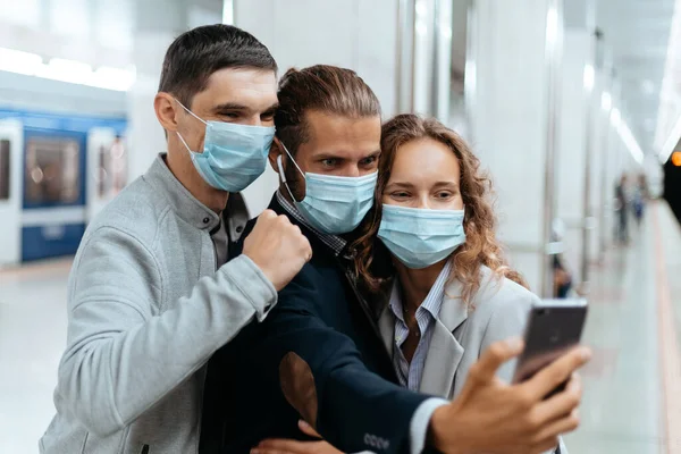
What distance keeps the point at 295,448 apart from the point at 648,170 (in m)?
73.4

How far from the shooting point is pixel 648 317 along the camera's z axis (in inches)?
390

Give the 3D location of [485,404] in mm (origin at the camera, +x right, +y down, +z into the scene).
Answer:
(190, 233, 960)

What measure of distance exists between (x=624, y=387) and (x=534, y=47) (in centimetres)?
301

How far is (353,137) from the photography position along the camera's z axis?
5.32ft

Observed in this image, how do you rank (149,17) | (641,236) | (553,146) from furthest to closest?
(641,236) > (553,146) > (149,17)

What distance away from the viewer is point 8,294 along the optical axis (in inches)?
231

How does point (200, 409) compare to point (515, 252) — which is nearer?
point (200, 409)

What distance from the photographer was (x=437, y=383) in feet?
5.48

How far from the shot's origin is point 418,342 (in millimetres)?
1801

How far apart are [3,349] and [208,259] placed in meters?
4.03

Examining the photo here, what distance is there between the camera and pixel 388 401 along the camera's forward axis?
1.09 m

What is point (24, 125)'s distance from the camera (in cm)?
608

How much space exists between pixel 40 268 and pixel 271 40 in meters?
4.10

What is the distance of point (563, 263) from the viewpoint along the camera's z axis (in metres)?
8.70

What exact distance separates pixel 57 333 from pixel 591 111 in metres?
10.8

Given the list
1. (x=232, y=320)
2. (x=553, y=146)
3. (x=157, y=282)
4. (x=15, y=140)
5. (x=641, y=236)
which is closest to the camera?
(x=232, y=320)

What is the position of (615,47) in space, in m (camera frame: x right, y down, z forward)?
(5.79, -3.78, 15.39)

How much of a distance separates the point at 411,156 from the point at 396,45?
196cm

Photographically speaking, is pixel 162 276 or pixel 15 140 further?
pixel 15 140

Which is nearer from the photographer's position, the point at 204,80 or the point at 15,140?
the point at 204,80

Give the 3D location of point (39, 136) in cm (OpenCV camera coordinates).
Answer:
(-249, -74, 604)

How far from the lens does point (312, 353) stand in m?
1.30
